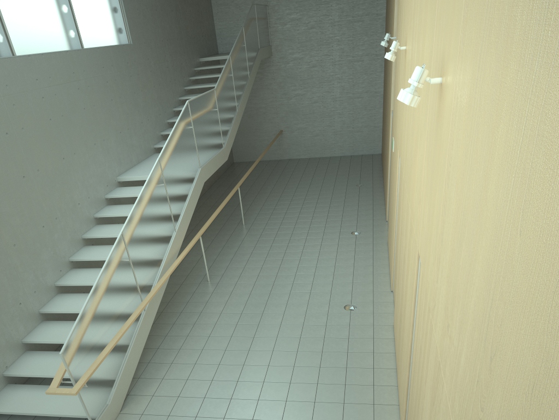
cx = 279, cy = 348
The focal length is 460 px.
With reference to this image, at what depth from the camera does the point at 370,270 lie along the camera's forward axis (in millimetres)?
7722

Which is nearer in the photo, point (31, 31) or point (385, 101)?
point (31, 31)

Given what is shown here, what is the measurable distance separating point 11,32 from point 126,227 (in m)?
2.91

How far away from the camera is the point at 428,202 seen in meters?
2.82

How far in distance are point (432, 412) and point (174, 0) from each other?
11734 mm

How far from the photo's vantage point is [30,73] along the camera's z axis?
602cm

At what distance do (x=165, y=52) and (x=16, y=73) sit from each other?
5.14 m

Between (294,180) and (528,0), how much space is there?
481 inches

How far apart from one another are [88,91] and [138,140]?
1.65 m

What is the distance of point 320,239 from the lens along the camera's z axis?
904 cm

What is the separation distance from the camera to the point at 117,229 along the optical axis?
723 centimetres

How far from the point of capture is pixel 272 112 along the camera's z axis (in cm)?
1407

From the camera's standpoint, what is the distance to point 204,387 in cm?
557

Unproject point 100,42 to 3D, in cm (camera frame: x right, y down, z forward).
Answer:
(-294, -503, 762)

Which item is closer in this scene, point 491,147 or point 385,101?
point 491,147

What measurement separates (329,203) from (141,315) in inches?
253

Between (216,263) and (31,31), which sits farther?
(216,263)

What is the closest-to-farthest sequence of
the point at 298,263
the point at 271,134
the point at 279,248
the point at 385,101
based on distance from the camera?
the point at 298,263 → the point at 279,248 → the point at 385,101 → the point at 271,134

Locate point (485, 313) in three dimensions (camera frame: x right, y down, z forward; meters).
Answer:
(0.63, -0.11, 1.42)

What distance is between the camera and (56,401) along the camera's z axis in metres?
5.35

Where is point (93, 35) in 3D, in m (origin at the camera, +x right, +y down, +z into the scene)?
(-2.98, -4.99, 7.41)

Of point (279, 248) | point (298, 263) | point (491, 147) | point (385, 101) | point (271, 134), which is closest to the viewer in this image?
point (491, 147)

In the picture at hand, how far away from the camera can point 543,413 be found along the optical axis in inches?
37.3
